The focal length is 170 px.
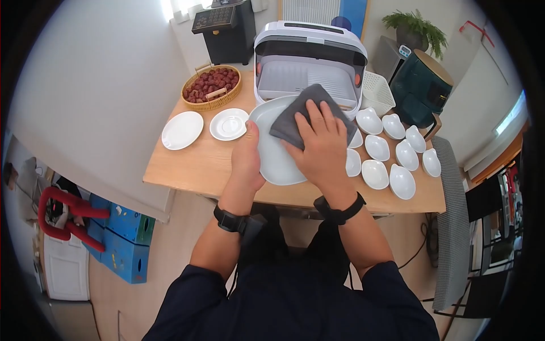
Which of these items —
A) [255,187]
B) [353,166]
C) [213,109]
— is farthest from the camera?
[213,109]

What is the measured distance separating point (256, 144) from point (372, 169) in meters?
0.377

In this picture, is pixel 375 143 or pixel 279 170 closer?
pixel 279 170

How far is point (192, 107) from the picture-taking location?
61.2cm

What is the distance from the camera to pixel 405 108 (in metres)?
0.514

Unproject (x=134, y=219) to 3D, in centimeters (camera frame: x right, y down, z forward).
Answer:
(-101.3, 35.7, 99.3)

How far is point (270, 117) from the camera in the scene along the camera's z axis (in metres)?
0.328

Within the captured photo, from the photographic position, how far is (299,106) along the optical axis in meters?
0.327

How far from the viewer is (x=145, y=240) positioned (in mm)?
1039

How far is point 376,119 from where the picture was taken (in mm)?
526

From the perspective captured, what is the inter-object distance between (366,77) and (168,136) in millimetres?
842

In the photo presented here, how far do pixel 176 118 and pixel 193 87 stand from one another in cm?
18.5

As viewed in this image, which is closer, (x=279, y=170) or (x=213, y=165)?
(x=279, y=170)

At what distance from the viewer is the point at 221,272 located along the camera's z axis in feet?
1.025

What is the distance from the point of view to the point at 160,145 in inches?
22.08

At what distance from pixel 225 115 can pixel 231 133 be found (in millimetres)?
74

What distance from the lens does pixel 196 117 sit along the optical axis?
0.585 m

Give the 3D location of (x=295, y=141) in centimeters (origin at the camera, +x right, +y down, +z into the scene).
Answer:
(4.9, -5.5, 31.3)

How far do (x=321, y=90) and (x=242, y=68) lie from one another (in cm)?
76.5

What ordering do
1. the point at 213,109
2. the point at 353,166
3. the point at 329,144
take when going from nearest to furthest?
the point at 329,144
the point at 353,166
the point at 213,109

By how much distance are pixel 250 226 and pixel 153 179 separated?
42.9cm

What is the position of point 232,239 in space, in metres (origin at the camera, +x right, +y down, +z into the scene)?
(-0.071, 0.134, 0.324)
